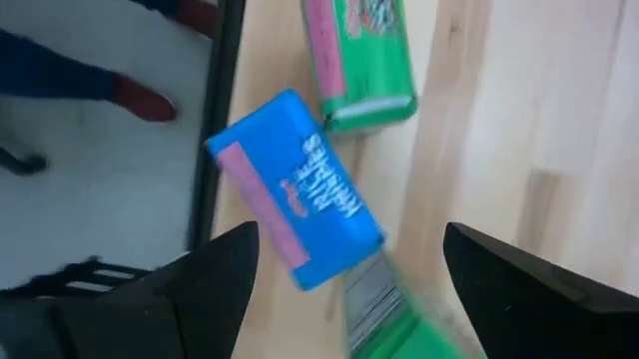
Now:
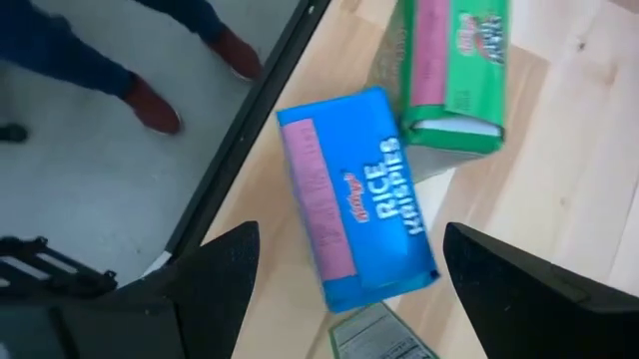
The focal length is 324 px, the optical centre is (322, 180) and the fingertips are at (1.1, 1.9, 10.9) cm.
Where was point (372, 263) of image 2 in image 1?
[323, 249]
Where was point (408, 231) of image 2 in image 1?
[345, 216]
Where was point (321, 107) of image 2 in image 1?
[244, 126]
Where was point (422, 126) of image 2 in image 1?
[337, 115]
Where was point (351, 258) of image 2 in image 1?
[304, 249]
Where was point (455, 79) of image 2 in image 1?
[351, 66]
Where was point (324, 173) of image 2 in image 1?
[262, 186]
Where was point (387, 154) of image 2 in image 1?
[310, 153]
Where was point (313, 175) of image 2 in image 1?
[254, 190]
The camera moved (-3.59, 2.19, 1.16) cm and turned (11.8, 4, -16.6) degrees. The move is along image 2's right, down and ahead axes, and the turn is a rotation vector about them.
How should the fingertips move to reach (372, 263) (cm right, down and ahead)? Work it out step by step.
In image 1: (323, 249)
Lens distortion: small
With the camera's turn undone = (323, 249) rotated by (-11.8, -4, 16.6) degrees = (269, 316)
Parallax in x = 269 - 372 = -103 px
Pixels from centre = 269 - 322 = -53 px
Depth = (focal length · move right - pixels from centre · move ahead) / parallax = (324 · (-3.59) - (-53) · 1.16) / (-103) = (-1163.16 - (-61.48)) / (-103) = -1101.68 / (-103) = 10.7 cm
Right of the camera = (x - centre x) · depth / focal length = (372 - 322) · 10.7 / 324 = 1.7 cm
Down from the camera = (y - centre y) · depth / focal length = (263 - 180) · 10.7 / 324 = 2.7 cm
Offset = (right, down, depth) - fingertips = (1.7, 2.7, 10.7) - (1.1, 1.9, 10.9) = (0.6, 0.8, -0.2) cm
Between the fingers? yes
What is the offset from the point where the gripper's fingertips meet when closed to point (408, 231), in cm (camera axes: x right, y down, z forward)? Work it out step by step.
In image 1: (345, 216)
Lens distortion: small
With the camera's turn undone = (345, 216) rotated by (-11.8, -4, 16.6) degrees = (301, 287)
Parallax in x = 301 - 408 = -107 px
Pixels from centre = 301 - 322 = -21 px
Depth = (focal length · move right - pixels from centre · move ahead) / parallax = (324 · (-3.59) - (-21) · 1.16) / (-107) = (-1163.16 - (-24.36)) / (-107) = -1138.8 / (-107) = 10.6 cm
Right of the camera = (x - centre x) · depth / focal length = (408 - 322) · 10.6 / 324 = 2.8 cm
Down from the camera = (y - centre y) · depth / focal length = (231 - 180) · 10.6 / 324 = 1.7 cm
Offset = (right, down, depth) - fingertips = (2.8, 1.7, 10.6) - (1.1, 1.9, 10.9) = (1.7, -0.2, -0.3) cm
Between the fingers? yes
